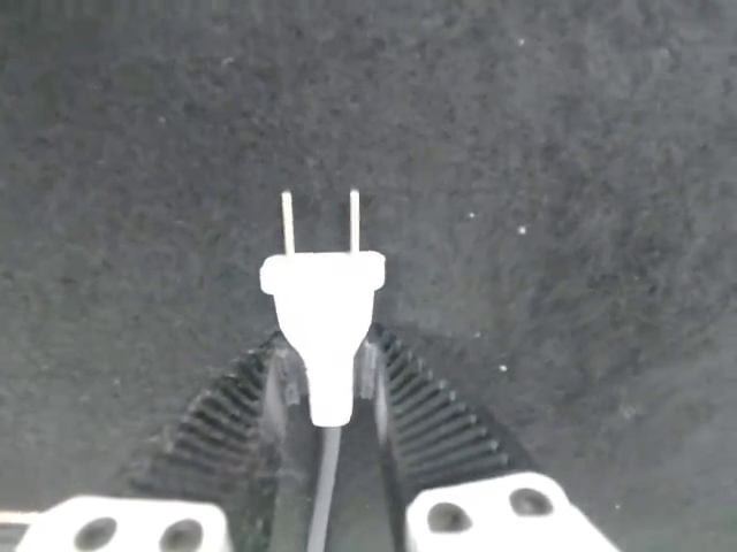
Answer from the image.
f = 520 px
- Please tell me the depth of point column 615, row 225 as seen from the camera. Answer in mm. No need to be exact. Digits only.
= 113
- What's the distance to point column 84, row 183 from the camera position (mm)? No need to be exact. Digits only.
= 105
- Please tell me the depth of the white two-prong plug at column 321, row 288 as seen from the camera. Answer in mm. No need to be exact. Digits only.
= 103
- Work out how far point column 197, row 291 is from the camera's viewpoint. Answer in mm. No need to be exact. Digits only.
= 114
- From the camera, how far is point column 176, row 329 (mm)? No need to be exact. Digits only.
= 117
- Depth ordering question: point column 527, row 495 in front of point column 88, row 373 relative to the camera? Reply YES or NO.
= YES
